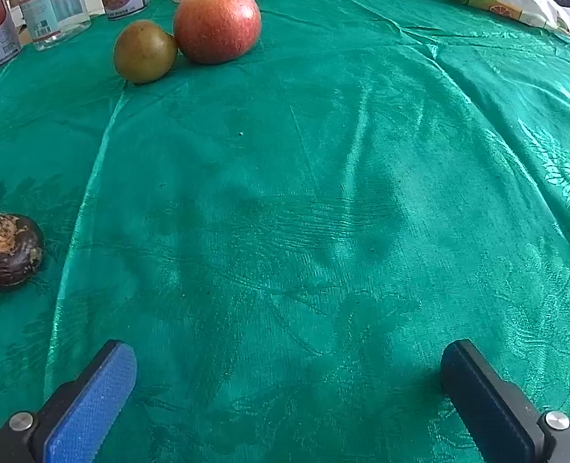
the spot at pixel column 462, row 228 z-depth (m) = 0.143
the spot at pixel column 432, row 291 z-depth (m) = 0.127
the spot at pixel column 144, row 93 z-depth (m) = 0.235
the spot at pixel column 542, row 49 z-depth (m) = 0.279
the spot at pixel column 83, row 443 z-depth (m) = 0.068
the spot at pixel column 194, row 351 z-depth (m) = 0.118
